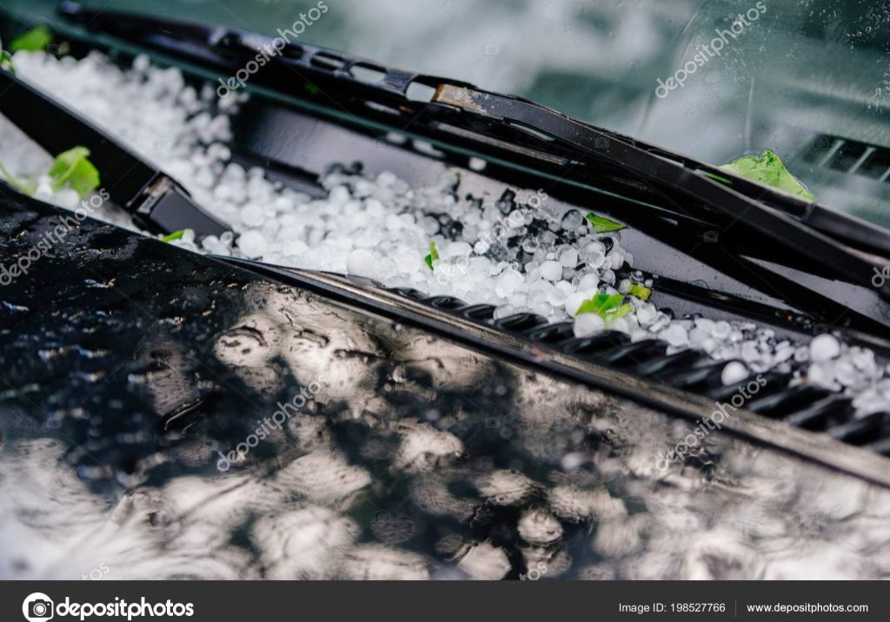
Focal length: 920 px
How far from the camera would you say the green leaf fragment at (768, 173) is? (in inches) 17.7
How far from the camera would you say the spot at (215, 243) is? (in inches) 18.8
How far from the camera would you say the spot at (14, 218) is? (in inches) 17.1
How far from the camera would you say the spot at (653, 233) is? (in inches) 17.2
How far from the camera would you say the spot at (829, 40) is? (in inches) 19.3
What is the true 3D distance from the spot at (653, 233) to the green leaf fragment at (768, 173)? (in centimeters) 6.7
